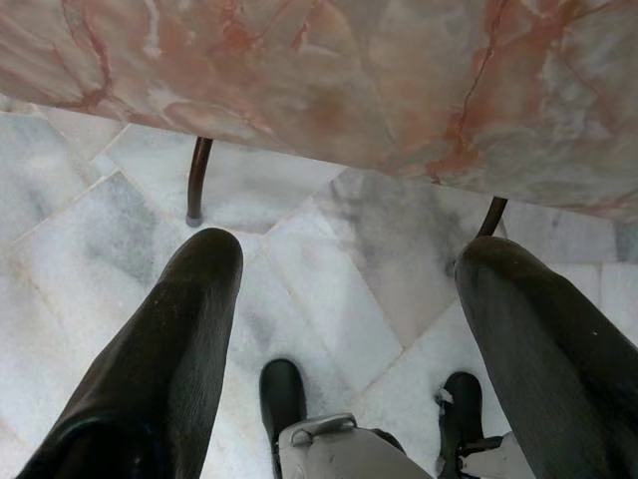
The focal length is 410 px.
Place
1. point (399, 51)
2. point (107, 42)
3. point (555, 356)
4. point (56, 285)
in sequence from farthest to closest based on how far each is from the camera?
point (56, 285) > point (107, 42) > point (399, 51) > point (555, 356)

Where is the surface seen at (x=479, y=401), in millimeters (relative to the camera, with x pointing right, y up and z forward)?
(264, -268, 676)

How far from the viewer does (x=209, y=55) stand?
1.095 feet

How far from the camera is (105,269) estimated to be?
0.645 metres

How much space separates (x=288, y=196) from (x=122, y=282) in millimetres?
309

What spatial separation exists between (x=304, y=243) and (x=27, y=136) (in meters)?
0.498

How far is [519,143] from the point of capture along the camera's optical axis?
1.314ft

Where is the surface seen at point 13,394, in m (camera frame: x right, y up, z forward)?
(-0.462, -0.225, 0.594)

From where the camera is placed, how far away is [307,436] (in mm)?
394

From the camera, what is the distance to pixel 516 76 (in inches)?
12.38

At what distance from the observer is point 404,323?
69.9cm

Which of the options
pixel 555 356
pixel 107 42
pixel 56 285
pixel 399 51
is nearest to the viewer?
pixel 555 356

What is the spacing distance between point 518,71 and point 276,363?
51.8 centimetres

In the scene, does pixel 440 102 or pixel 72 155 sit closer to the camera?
pixel 440 102

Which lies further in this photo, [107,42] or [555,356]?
[107,42]

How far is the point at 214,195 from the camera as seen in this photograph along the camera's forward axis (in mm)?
690

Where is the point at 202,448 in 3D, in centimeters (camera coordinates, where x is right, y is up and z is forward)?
(-2.2, -3.7, 7.2)

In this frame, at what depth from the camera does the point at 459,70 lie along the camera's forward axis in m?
0.316

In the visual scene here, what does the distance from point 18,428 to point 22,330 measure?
0.140 metres

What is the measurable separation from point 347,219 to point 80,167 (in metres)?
0.462

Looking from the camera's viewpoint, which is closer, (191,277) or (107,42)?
(191,277)

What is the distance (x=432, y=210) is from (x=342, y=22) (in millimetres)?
511

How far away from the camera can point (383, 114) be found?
0.383m
